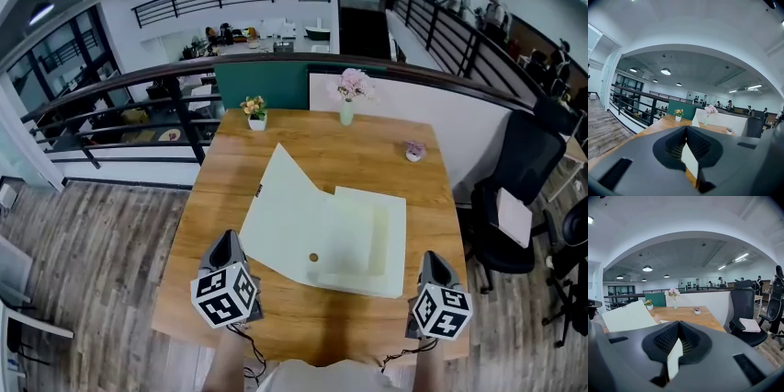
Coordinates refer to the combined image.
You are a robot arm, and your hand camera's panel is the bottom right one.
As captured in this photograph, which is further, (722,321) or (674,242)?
(674,242)

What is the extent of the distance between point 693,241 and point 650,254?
8.869 ft

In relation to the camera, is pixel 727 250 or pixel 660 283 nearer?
pixel 727 250

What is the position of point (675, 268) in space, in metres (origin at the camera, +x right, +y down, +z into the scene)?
(-1.079, -2.550, 5.505)

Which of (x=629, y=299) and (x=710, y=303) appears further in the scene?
(x=629, y=299)

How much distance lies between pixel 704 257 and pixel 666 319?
198.78 inches

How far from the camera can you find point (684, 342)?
0.277 feet

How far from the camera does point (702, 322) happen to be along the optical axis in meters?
0.471

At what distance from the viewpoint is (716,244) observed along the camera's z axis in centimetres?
245.3

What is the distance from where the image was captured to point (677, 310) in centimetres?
73.2

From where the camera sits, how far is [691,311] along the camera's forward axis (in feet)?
2.319

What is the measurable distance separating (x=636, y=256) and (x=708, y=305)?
4.734 m

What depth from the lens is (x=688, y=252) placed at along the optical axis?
11.168ft

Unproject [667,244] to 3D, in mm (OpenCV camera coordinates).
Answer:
(-947, -2666, 2445)

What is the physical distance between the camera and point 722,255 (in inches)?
139.10

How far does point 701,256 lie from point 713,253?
3.162 ft

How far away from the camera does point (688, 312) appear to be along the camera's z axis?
2.219ft

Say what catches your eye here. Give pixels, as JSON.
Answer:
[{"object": "raised cover", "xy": [629, 317]}]
